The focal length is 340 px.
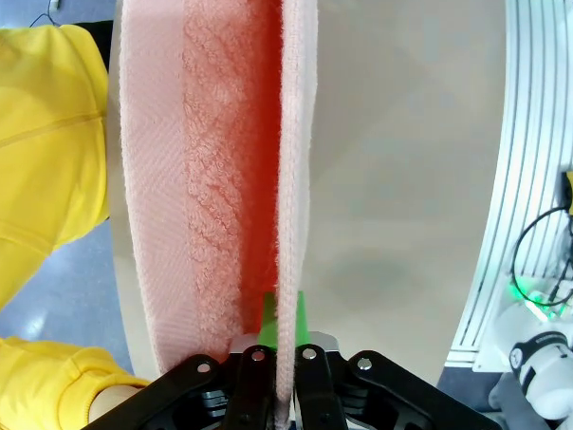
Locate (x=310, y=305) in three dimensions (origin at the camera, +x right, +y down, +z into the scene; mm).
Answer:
(37, 139, 518)

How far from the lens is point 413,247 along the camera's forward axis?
46.7 cm

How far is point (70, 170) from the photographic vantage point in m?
0.44

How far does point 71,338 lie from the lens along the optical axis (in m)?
1.90

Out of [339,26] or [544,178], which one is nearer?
[339,26]

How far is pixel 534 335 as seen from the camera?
489 millimetres

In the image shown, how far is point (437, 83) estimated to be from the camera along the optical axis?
0.40m

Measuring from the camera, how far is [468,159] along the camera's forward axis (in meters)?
0.42

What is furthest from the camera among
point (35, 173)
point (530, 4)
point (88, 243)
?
point (88, 243)

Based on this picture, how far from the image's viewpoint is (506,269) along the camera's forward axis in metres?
0.59

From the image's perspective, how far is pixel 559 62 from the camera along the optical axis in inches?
18.17

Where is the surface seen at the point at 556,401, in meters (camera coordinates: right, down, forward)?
(0.436, 0.299, 0.369)

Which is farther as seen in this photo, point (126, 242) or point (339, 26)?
point (126, 242)

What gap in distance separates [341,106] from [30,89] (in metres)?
0.42

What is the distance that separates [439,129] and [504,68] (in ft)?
0.45

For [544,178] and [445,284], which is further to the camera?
[544,178]

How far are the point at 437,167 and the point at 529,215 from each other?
0.30 meters

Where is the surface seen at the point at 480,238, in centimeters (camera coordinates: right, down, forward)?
(28.2, 3.4, 44.6)

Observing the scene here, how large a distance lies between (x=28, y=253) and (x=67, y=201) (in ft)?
0.34

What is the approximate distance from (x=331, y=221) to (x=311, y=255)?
0.06m

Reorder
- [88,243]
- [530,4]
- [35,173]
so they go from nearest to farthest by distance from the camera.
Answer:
[35,173] → [530,4] → [88,243]

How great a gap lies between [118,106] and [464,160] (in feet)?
1.73

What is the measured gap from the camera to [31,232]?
1.233ft
